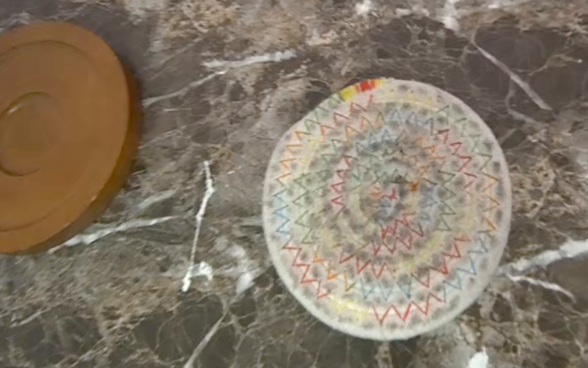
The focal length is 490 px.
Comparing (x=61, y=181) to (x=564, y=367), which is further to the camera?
(x=61, y=181)

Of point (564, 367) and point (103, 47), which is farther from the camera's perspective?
point (103, 47)

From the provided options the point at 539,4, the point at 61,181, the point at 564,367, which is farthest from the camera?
the point at 61,181

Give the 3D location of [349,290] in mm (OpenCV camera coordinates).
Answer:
(25, 40, 204)

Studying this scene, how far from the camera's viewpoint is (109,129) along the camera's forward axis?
0.799 feet

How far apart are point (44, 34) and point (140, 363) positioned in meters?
0.16

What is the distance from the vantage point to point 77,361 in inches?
9.28

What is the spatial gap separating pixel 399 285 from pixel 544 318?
0.06 m

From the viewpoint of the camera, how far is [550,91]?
0.665 ft

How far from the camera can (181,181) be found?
0.790 feet

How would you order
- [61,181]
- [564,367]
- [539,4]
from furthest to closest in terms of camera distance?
[61,181], [539,4], [564,367]

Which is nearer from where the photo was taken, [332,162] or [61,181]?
[332,162]

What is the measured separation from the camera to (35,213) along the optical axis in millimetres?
246

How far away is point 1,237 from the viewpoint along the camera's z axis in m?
0.25

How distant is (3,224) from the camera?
9.82 inches

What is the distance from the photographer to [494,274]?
0.20 metres

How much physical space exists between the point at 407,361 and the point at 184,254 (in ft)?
0.35

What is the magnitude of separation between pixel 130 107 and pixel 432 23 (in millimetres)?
149

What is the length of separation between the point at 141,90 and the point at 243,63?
5.4 cm

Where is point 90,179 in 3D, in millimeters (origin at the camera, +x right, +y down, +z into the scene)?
(-90, -3, 240)

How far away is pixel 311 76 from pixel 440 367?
0.13 metres

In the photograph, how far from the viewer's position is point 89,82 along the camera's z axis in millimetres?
254

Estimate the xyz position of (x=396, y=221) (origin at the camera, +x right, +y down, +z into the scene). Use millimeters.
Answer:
(44, 14, 205)
